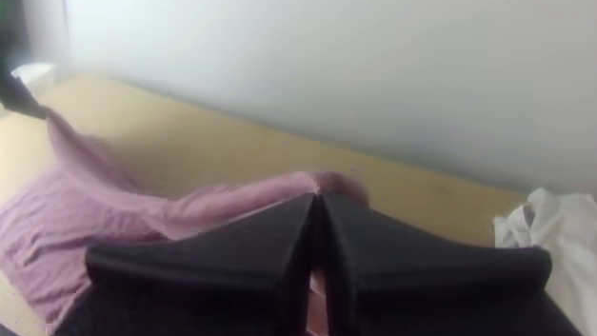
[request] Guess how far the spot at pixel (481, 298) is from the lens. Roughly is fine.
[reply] 4 cm
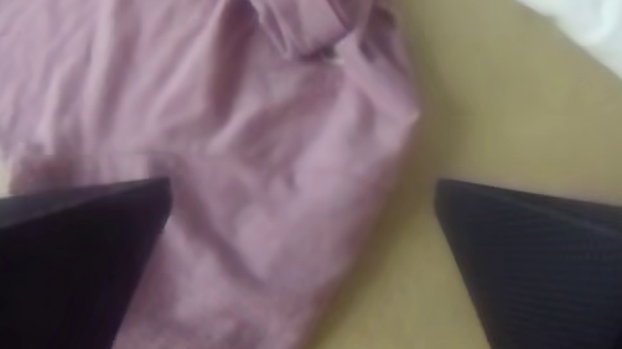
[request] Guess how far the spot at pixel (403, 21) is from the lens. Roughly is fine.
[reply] 23 cm
